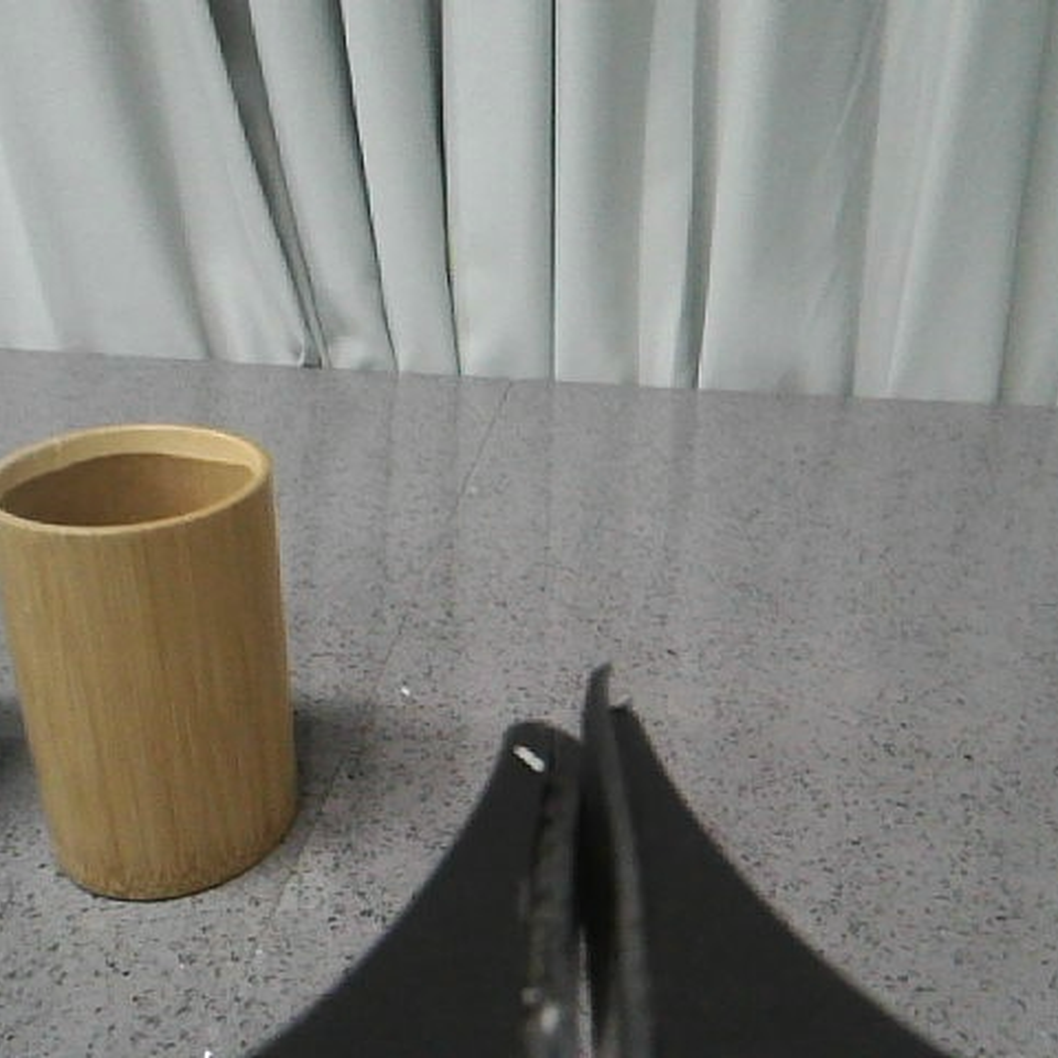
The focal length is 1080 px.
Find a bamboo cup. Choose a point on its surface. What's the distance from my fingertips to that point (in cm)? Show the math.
Where the fingertips would meet: at (582, 801), depth ≈ 11.7 cm
Bamboo cup: at (133, 534), depth ≈ 29.3 cm
Forward = object depth - fingertip depth = 29.3 - 11.7 = 17.6 cm
Right of the fingertips ≈ -11.6 cm
Down from the fingertips ≈ -2.4 cm
Straight-line distance = √(forward² + right² + down²) = √(17.6² + (-11.6)² + (-2.4)²) = 21.2 cm
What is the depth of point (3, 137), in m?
0.78
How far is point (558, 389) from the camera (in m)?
0.79
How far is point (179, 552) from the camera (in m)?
0.30
